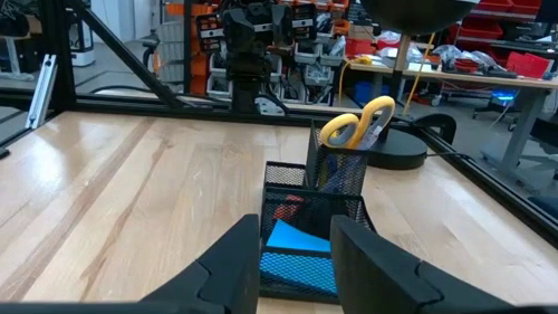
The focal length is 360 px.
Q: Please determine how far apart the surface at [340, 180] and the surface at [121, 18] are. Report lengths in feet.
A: About 19.5 feet
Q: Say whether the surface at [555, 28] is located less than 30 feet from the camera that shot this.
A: Yes
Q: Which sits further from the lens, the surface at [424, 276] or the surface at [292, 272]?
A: The surface at [292, 272]
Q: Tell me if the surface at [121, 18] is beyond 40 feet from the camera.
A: No
